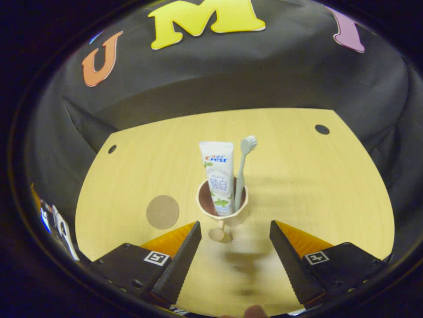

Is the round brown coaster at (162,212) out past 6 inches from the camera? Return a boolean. True
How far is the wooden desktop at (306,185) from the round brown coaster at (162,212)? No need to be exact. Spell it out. Thirteen inches
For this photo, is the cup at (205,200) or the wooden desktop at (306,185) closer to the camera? The cup
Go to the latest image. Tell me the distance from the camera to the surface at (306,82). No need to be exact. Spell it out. Fourteen inches
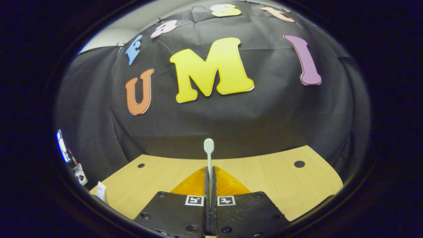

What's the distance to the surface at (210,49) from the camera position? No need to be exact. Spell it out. Fourteen inches
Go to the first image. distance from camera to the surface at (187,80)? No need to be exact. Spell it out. Sixteen inches
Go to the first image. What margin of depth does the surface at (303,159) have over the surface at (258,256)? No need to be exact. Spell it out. Five inches
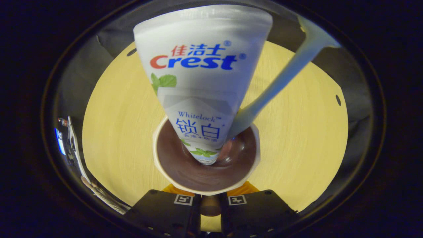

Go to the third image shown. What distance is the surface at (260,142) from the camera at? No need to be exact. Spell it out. Seven inches
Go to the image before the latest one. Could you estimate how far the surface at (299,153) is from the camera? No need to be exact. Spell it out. Fourteen inches
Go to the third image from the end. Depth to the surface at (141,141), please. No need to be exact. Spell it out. Twenty inches
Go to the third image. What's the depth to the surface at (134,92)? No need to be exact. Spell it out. Seven inches
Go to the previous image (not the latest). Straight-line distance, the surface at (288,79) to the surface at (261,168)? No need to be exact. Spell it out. Seventeen inches
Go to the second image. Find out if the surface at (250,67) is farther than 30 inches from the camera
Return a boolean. False
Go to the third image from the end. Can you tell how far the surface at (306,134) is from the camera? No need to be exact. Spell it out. Fourteen inches
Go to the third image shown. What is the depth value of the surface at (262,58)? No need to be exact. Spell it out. Seven inches
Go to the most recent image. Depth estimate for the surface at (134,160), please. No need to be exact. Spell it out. Seven inches
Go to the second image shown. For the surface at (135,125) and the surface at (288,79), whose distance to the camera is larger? The surface at (135,125)
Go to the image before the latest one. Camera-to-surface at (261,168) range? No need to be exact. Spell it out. Fourteen inches
